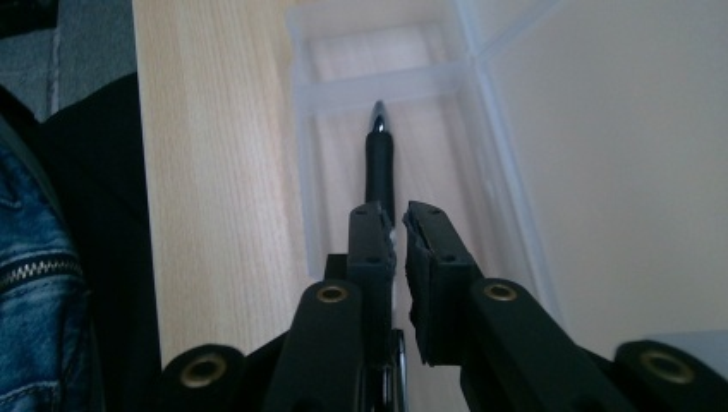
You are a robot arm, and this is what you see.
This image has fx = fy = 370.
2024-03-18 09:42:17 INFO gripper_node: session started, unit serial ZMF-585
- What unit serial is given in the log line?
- ZMF-585
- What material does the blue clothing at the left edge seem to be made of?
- denim
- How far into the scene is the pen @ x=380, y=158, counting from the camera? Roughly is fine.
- Approx. 6in
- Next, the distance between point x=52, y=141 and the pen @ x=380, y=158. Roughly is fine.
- Approx. 9in
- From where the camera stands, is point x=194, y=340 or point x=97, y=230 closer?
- Point x=194, y=340
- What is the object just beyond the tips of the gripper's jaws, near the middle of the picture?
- a black pen
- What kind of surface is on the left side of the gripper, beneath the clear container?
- a light wood-grain tabletop
